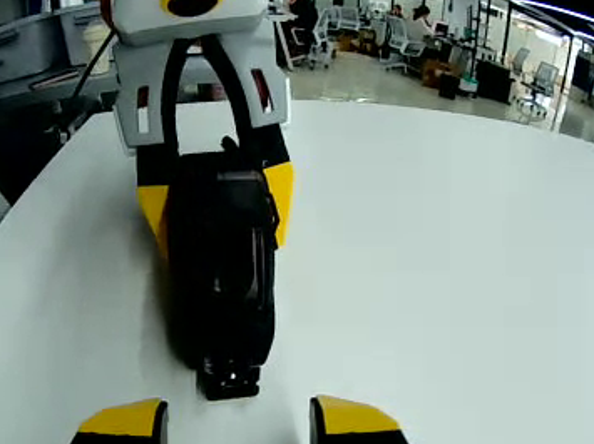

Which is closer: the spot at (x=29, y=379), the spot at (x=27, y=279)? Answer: the spot at (x=29, y=379)
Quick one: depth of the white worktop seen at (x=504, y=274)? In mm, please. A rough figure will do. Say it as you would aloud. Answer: two hundred thirty-two millimetres
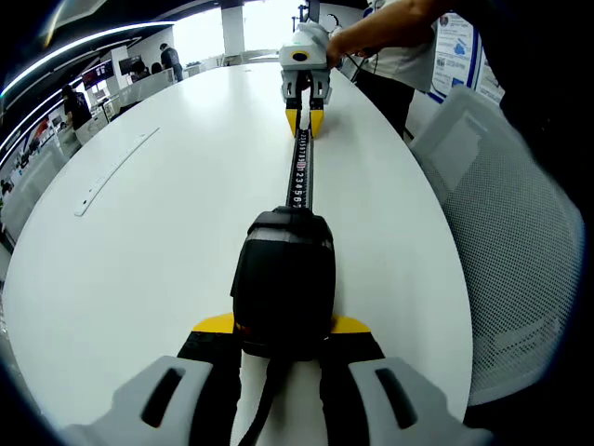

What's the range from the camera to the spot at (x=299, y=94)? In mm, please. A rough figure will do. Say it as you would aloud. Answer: two hundred eighty-three millimetres
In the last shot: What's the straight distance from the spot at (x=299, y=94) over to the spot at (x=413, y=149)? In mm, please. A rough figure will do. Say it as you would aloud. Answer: two hundred forty-three millimetres
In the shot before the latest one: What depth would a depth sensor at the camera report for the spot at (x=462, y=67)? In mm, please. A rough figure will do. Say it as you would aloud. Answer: four thousand forty-four millimetres
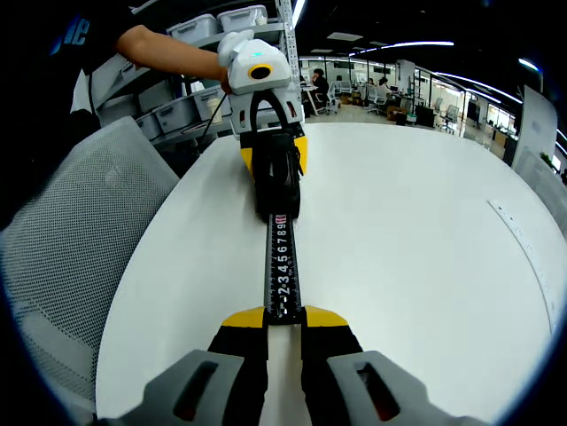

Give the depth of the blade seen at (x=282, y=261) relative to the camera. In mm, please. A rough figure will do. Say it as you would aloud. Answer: one hundred fifty-one millimetres
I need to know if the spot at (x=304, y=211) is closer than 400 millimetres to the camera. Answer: yes
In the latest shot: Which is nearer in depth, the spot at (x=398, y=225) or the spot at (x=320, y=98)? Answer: the spot at (x=398, y=225)
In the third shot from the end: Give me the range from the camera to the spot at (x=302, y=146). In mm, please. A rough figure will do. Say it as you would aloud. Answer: three hundred eighty millimetres
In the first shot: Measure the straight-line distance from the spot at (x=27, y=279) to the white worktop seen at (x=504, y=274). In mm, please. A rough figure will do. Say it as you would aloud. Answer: three hundred thirty-nine millimetres
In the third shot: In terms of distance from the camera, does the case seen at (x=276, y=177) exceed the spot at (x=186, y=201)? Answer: no
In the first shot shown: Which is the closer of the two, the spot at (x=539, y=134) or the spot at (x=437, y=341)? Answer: the spot at (x=437, y=341)
